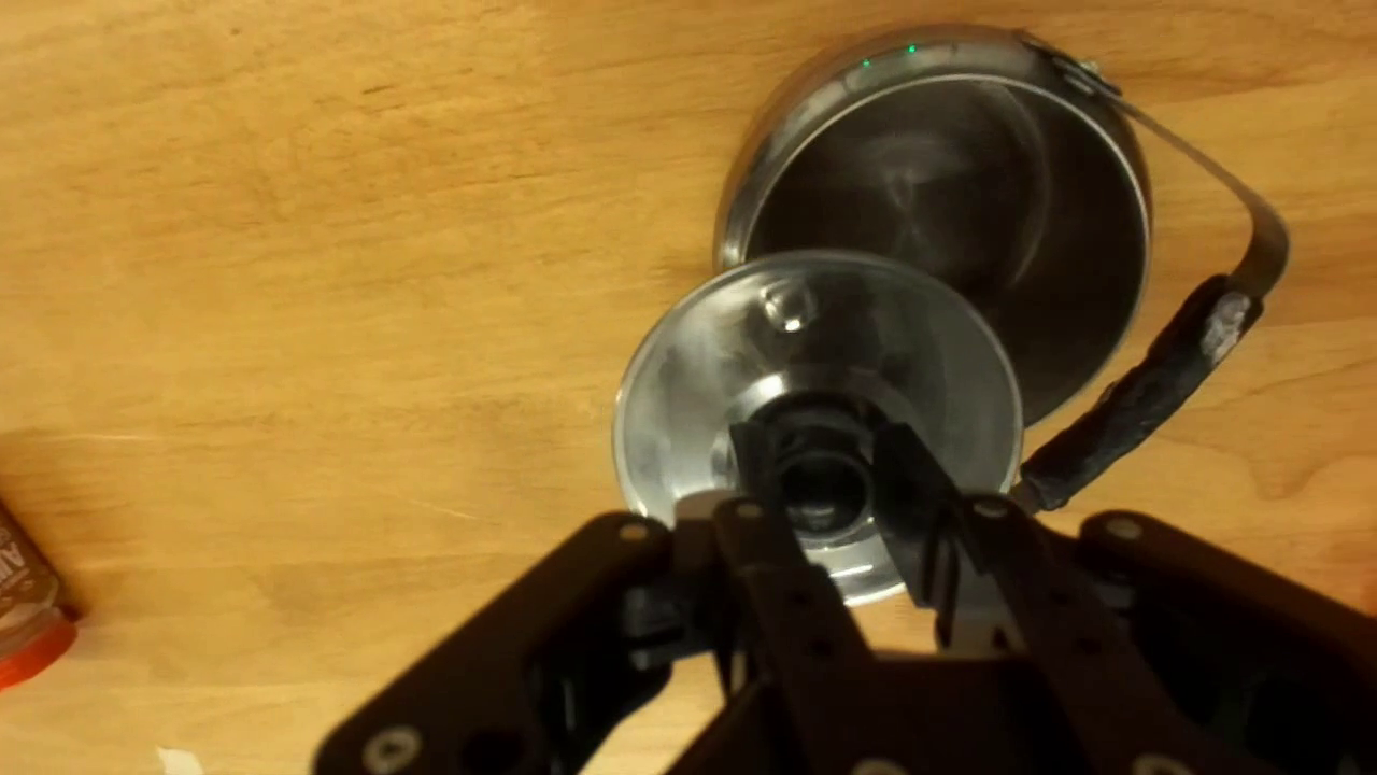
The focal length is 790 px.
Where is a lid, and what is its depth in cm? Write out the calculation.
Pixel: (689, 376)
Edge pixels: (617, 398), (1007, 360)
Apparent size = sqrt((1007 - 617)**2 + (398 - 360)**2) = 392 px
Real size ~ 8.8 cm
Depth = focal length * real size / apparent size = 790 * 8.8 / 392 = 17.7 cm
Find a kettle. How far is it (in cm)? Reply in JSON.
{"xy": [947, 184], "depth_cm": 23.9}
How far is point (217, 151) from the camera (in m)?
0.27
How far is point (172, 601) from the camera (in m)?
0.38
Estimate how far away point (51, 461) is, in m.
0.35
